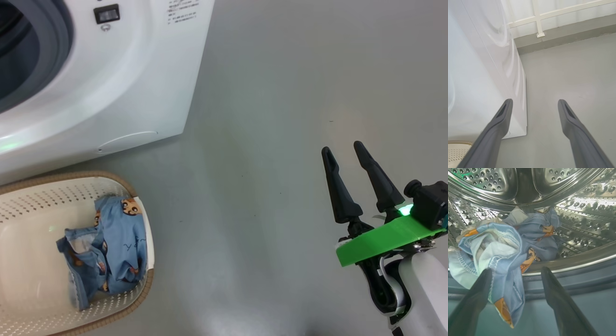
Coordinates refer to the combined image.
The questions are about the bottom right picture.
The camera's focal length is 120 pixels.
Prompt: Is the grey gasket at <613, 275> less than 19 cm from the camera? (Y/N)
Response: Y.

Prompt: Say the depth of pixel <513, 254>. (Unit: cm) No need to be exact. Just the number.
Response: 11

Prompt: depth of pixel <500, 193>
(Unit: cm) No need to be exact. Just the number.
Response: 36

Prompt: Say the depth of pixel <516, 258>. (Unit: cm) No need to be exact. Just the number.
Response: 11

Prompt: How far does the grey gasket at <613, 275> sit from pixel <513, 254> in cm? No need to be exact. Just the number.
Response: 10

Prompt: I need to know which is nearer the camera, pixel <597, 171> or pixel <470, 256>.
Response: pixel <470, 256>

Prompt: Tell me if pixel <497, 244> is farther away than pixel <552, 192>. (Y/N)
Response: N.

